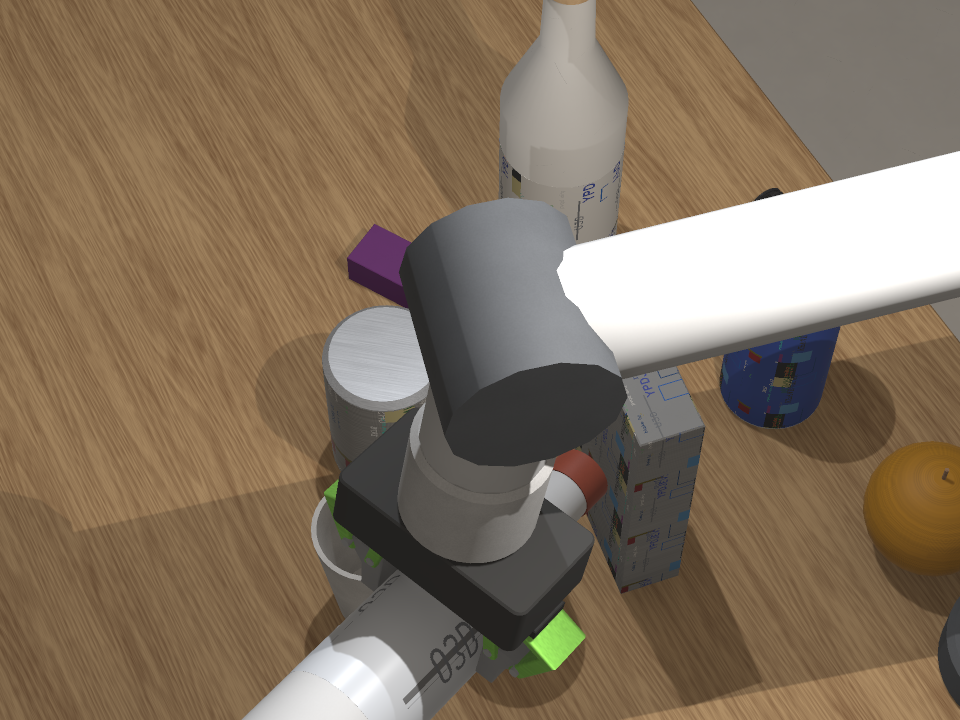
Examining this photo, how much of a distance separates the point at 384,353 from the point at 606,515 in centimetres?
16.3

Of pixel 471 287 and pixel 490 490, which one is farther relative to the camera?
pixel 490 490

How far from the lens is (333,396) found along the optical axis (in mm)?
1200

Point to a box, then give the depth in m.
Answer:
(647,479), 1.122 m

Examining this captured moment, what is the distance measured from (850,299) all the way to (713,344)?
54 mm

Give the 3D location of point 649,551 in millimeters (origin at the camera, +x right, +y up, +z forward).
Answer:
(100, -113, 1201)

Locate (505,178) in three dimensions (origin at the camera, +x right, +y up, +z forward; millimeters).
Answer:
(16, 111, 1244)

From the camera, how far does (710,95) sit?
1.448 metres

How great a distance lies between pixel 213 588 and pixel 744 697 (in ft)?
1.068

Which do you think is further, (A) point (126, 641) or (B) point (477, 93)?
(B) point (477, 93)

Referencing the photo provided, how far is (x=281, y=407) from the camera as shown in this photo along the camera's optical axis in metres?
1.310

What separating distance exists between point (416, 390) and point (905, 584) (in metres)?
0.323

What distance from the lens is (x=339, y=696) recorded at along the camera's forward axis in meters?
0.894

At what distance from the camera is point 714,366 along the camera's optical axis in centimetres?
132.6

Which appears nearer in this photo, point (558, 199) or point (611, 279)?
point (611, 279)

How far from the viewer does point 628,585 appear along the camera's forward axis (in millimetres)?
1231

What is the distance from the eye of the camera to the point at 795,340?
47.58 inches

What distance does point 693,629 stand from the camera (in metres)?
1.226
